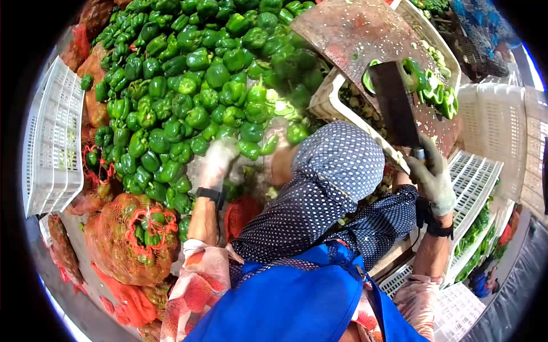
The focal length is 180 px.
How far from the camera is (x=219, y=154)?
39.7 centimetres

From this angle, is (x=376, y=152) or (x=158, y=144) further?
(x=158, y=144)

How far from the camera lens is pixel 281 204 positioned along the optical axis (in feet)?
0.965

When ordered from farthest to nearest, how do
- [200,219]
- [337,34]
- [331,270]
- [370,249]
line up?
[370,249]
[200,219]
[337,34]
[331,270]

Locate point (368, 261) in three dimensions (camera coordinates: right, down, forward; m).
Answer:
(0.222, 0.238, 0.415)

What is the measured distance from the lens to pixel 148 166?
456 mm

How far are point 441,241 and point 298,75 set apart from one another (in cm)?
57.3

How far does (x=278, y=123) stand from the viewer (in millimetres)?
565

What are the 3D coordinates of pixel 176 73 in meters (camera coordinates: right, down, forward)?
(-0.388, -0.358, 0.434)

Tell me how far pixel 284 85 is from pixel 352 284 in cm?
55.6

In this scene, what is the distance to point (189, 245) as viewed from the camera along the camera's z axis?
11.92 inches

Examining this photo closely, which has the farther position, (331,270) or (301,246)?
(301,246)

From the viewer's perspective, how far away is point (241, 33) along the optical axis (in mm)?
451

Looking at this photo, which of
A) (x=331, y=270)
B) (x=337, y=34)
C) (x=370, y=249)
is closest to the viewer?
(x=331, y=270)

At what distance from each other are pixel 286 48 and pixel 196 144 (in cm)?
43.1

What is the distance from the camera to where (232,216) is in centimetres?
64.8

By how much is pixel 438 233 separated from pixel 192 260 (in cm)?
45.8

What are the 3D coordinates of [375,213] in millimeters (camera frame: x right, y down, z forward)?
(261, 111, 482)

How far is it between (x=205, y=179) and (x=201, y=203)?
57 millimetres

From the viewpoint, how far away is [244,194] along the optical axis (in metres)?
0.632

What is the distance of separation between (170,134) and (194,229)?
0.315 metres

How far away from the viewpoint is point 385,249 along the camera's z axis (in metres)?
0.426

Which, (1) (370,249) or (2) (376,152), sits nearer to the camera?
(2) (376,152)
